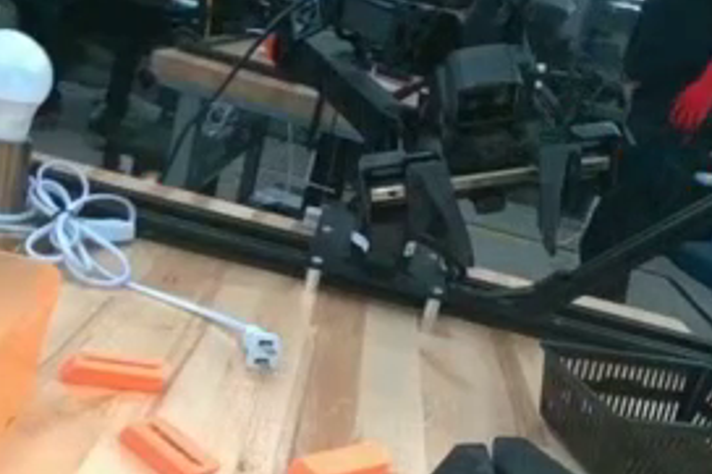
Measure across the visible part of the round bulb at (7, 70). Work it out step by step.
Real size ≈ 7.7 cm
Endpoints: (7, 30), (7, 140)
Size in the image = 140 − 30 = 110 px
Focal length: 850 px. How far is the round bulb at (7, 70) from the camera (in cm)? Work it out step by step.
Depth = focal length × real size ÷ size in the image = 850 × 7.7 ÷ 110 = 59.5 cm
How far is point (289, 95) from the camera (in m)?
1.99
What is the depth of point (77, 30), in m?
3.99
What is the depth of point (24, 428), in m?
0.42
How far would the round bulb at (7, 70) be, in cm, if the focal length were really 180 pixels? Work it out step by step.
Depth = focal length × real size ÷ size in the image = 180 × 7.7 ÷ 110 = 12.6 cm
